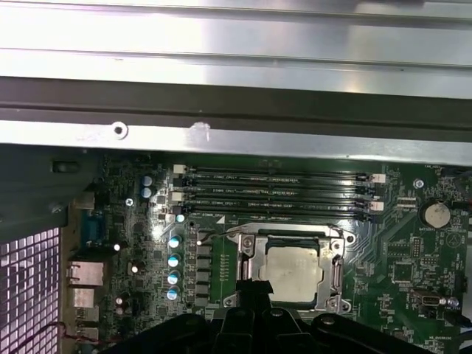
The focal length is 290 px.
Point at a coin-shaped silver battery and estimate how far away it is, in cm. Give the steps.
Pixel: (434, 214)
Edges: (424, 221), (449, 209)
Apparent size = √((449 - 424)² + (221 - 209)²) = 28 px
Real size ≈ 2.2 cm
Distance = focal length × real size / apparent size = 290 × 2.2 / 28 = 22.8 cm
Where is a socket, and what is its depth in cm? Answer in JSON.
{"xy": [291, 269], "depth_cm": 23.0}
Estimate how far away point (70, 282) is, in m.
0.208
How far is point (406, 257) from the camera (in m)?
0.238
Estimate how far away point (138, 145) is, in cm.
8.4
